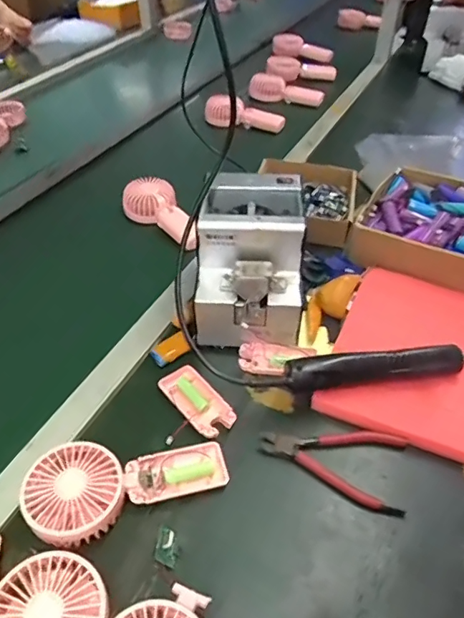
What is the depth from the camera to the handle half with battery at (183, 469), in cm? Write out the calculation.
Edge pixels: (123, 485), (225, 461)
Real size across the view ≈ 10.3 cm
Apparent size = sqrt((225 - 123)^2 + (485 - 461)^2) = 105 px
Focal length ≈ 500 px
Depth = focal length * real size / apparent size = 500 * 10.3 / 105 = 49.0 cm
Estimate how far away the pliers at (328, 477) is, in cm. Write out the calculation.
Edge pixels: (261, 436), (404, 515)
Real size across the view ≈ 16.8 cm
Apparent size = sqrt((404 - 261)^2 + (515 - 436)^2) = 163 px
Depth = focal length * real size / apparent size = 500 * 16.8 / 163 = 51.5 cm
